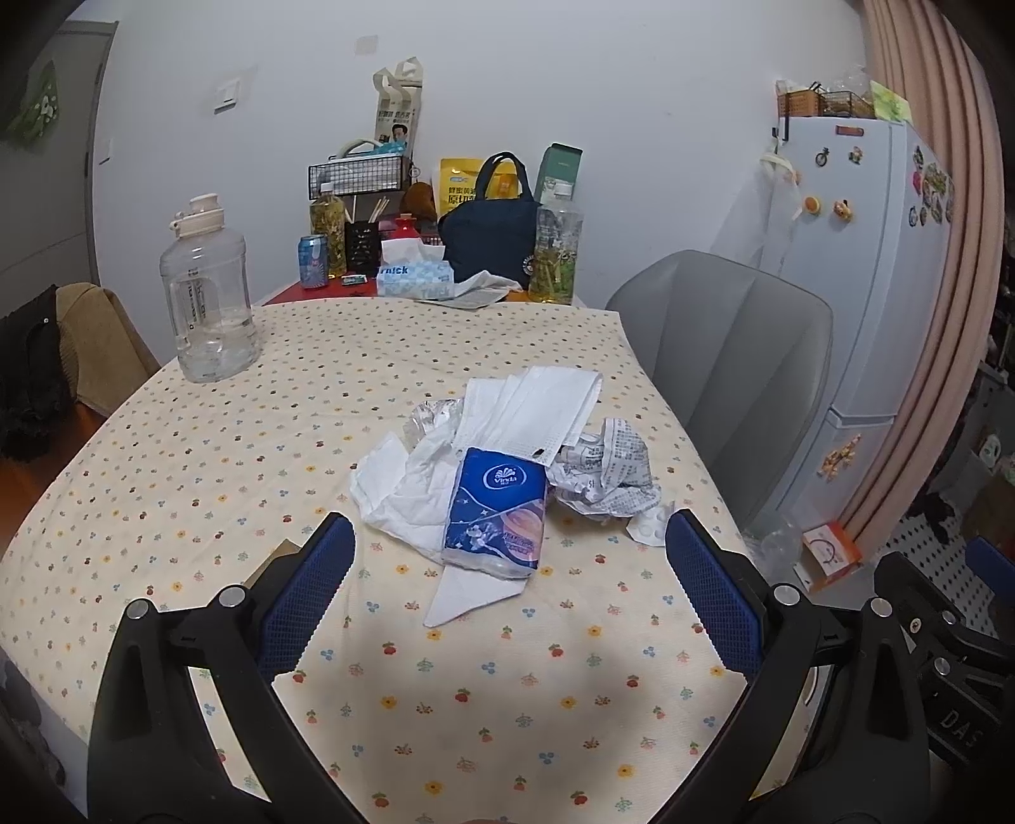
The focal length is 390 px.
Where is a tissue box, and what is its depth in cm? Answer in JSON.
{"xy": [424, 279], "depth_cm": 64.6}
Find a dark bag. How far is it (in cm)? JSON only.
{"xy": [491, 236], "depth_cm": 72.4}
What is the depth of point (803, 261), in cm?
86.4
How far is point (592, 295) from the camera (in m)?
1.159
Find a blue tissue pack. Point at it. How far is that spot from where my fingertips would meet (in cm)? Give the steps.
Where the fingertips would meet: at (506, 507), depth ≈ 13.1 cm
Blue tissue pack: at (498, 499), depth ≈ 21.8 cm
Ahead = object depth − fingertip depth = 21.8 − 13.1 = 8.7 cm
Right of the fingertips ≈ -0.4 cm
Down from the fingertips ≈ 1.8 cm
Straight-line distance = √(ahead² + right² + down²) = √(8.7² + (-0.4)² + 1.8²) = 8.9 cm
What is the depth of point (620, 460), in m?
0.235
